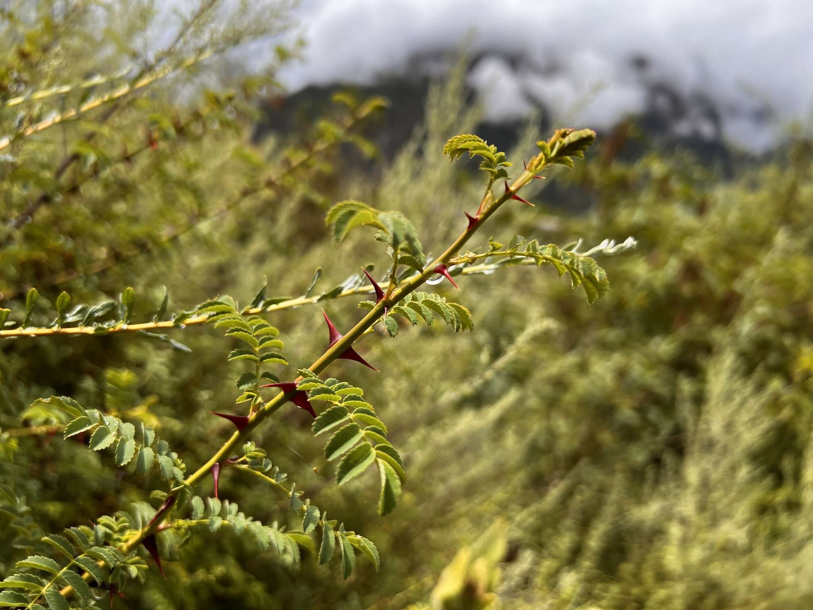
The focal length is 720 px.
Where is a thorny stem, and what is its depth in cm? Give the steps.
Pixel: (328, 356)
Edge pixels: (64, 594), (542, 161)
Apparent span = sqrt((542 - 64)^2 + (594 - 161)^2) = 645 px
True span: about 17.0 cm
Depth = focal length * true span / apparent span = 720 * 17.0 / 645 = 19.0 cm
